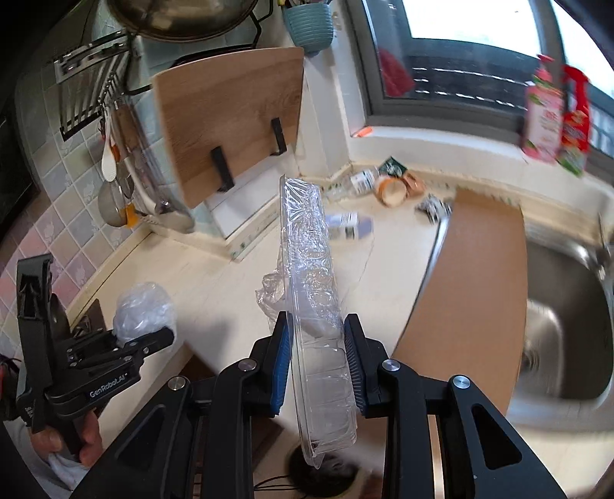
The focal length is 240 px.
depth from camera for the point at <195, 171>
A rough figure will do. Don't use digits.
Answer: Twelve inches.
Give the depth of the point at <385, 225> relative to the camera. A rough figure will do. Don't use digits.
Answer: Eighteen inches.
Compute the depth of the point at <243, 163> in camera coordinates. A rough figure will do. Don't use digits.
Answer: Sixteen inches.
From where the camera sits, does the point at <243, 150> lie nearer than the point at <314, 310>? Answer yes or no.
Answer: No.
